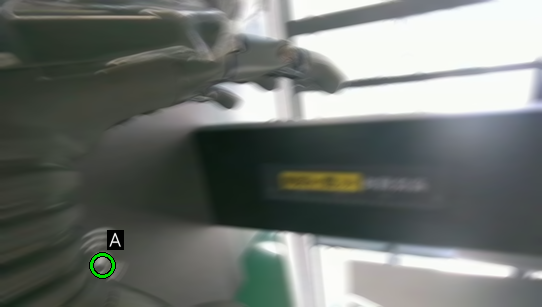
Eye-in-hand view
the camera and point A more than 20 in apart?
No
